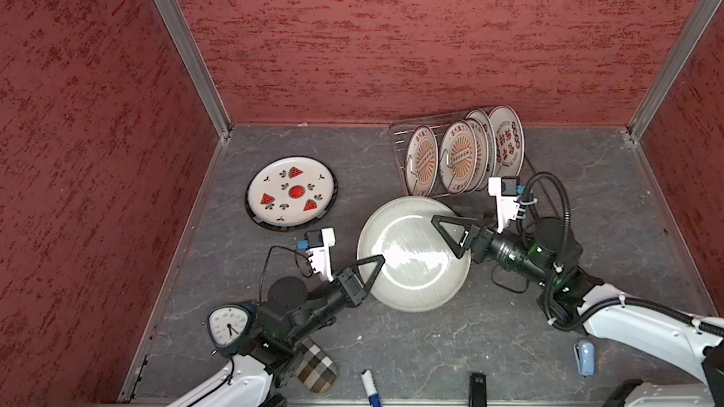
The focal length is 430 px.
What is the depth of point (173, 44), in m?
1.036
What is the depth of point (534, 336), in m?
0.869
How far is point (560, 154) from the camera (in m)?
1.191
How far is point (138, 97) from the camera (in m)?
0.899
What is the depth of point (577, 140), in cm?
122.5
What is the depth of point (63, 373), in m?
0.695
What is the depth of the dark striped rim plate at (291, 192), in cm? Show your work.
Actual size ≈ 23.7 cm
Opposite edges: (243, 192), (339, 192)
Apparent size = 339 - 243 = 96 px
Depth = focal length * actual size / apparent size = 430 * 23.7 / 96 = 106.2 cm
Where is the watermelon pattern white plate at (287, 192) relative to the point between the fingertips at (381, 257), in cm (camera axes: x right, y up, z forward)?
-25.7, 10.4, 29.1
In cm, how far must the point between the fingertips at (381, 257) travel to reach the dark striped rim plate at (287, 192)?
40.2
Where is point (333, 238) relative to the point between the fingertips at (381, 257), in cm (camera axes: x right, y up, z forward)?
-8.1, 4.2, -4.2
